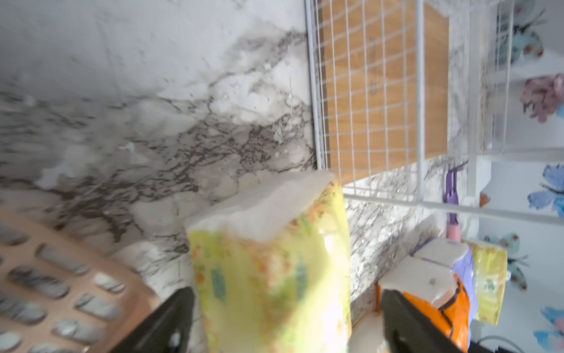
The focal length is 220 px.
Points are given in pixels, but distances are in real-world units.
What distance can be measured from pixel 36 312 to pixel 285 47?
183 millimetres

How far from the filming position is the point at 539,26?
19.16 inches

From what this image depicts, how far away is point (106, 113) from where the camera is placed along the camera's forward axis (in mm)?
101

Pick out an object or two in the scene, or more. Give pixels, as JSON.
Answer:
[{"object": "shelf", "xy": [378, 92]}]

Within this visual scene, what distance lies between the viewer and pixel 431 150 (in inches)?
12.66

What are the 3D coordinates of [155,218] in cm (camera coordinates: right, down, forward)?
(-6.5, 2.0, 11.7)

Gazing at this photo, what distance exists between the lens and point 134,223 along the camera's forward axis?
111 mm

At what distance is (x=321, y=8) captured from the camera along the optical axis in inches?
6.43

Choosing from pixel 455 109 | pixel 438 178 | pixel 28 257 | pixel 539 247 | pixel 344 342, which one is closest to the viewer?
pixel 28 257

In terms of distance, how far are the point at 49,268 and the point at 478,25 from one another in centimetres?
64.7

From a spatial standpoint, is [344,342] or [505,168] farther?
[505,168]

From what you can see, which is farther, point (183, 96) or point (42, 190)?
point (183, 96)

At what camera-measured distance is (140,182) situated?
0.365 ft

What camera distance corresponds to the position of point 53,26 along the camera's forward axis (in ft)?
0.293

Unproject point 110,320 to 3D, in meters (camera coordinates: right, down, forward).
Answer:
(-0.082, 0.064, 0.108)

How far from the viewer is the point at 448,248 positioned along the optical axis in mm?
336

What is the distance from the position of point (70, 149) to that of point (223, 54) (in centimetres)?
8.7

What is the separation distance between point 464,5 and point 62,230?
0.606 meters
